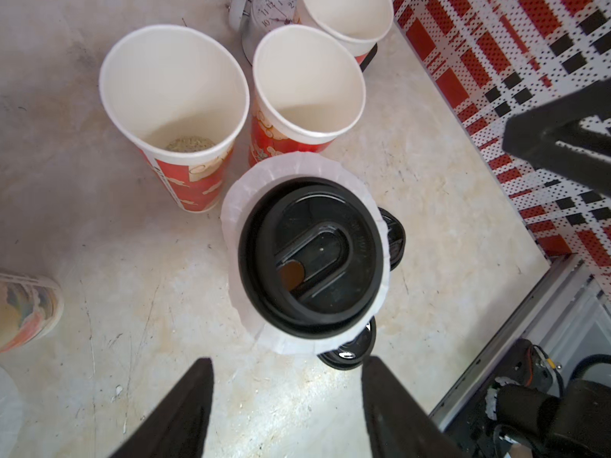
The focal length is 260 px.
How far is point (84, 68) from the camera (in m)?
0.320
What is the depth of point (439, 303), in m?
0.378
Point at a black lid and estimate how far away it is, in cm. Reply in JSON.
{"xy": [309, 244], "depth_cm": 14.7}
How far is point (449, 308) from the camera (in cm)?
38.1
